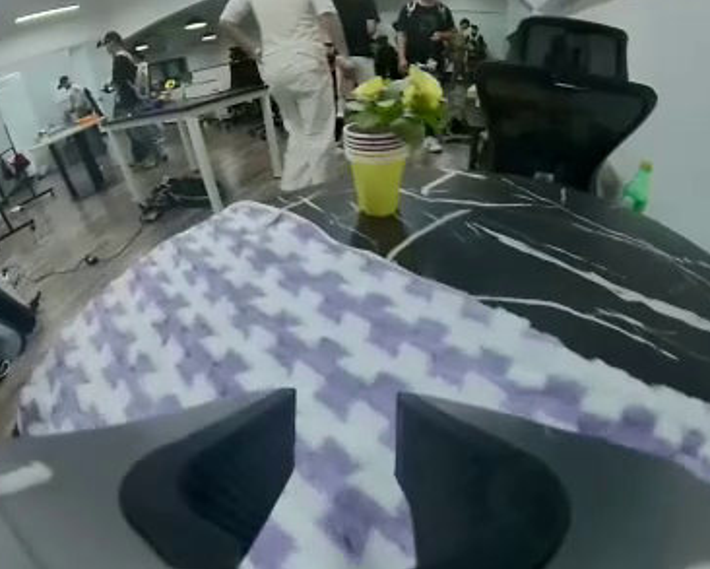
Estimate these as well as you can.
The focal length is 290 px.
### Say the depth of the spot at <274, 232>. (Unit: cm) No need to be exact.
The camera is 32 cm from the spot at <274, 232>.

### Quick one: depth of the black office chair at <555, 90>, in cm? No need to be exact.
Approximately 59 cm.

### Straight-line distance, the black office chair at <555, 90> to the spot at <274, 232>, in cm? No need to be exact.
Roughly 82 cm.

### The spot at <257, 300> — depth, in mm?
Estimated at 247 mm.

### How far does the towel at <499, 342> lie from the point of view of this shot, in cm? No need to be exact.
Maybe 20 cm.

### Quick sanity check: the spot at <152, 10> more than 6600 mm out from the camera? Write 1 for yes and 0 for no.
0

